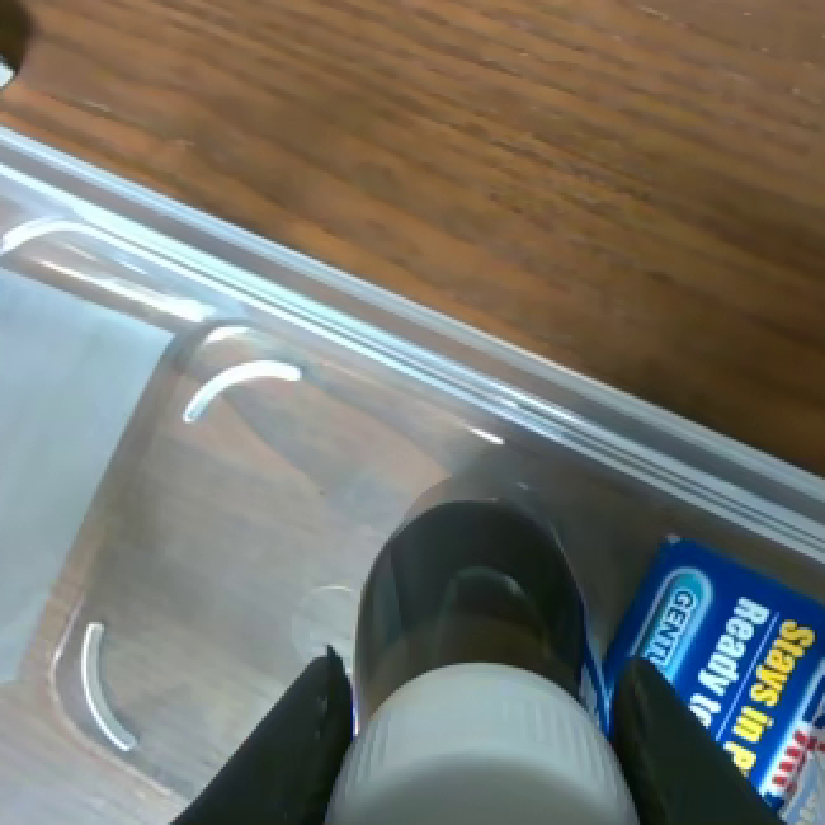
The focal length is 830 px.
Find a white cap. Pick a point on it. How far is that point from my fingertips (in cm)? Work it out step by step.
Where the fingertips would meet: at (483, 725), depth ≈ 9.5 cm
White cap: at (483, 798), depth ≈ 7.0 cm
Ahead = object depth - fingertip depth = 7.0 - 9.5 = -2.5 cm
Right of the fingertips ≈ 0.0 cm
Down from the fingertips ≈ -0.3 cm
Distance = √(ahead² + right² + down²) = √((-2.5)² + 0.0² + (-0.3)²) = 2.5 cm
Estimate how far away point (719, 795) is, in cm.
6.4
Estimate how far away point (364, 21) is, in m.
0.205
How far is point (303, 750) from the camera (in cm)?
7.2
